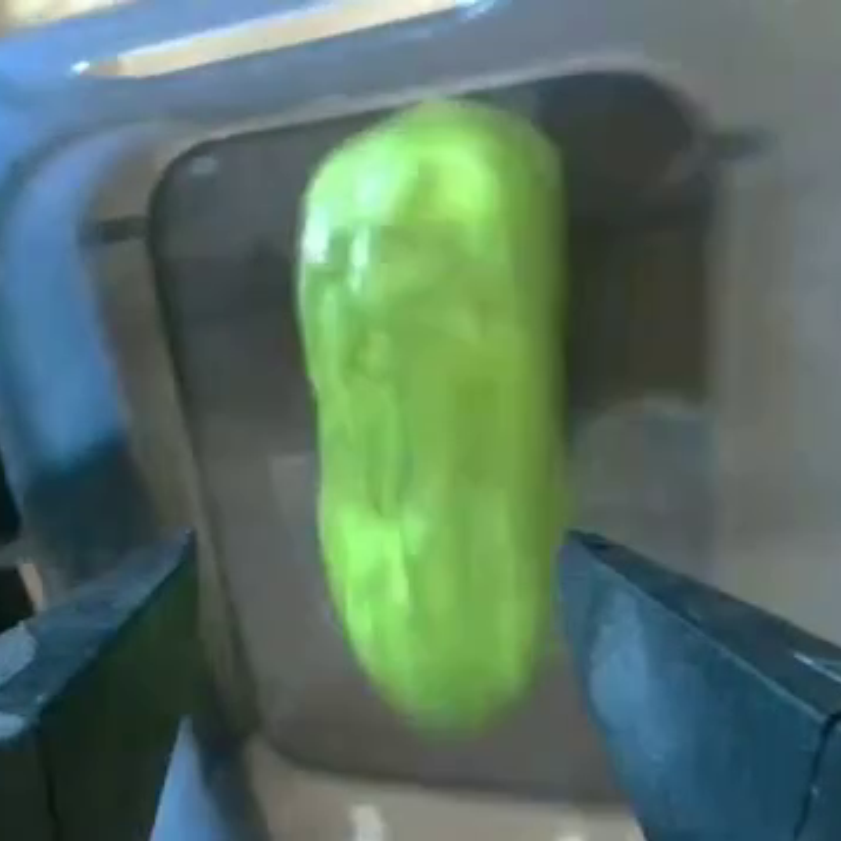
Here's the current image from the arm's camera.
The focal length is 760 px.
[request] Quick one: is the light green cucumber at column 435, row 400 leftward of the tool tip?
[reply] no
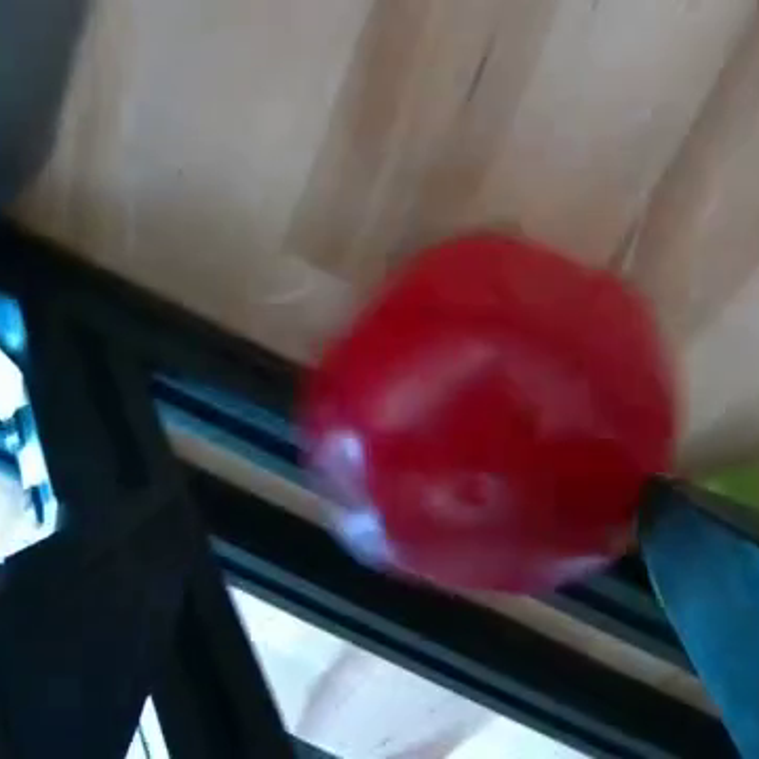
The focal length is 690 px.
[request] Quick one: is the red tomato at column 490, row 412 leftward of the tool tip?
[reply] no
